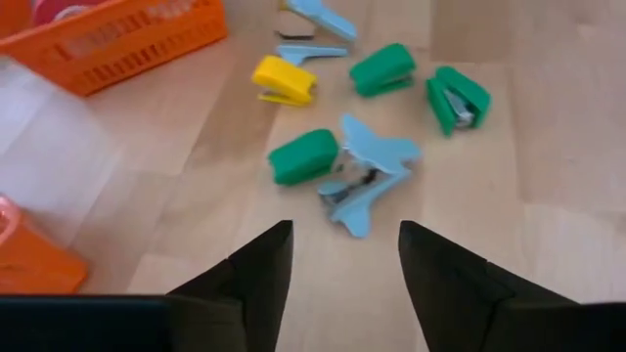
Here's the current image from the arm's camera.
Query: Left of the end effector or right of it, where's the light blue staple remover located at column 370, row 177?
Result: right
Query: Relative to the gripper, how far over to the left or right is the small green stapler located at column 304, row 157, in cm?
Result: That's 1.6 cm left.
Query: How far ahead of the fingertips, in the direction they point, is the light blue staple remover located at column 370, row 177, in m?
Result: About 0.055 m, forward only.
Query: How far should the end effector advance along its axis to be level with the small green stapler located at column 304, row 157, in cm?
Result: 6.3 cm in the pointing direction.
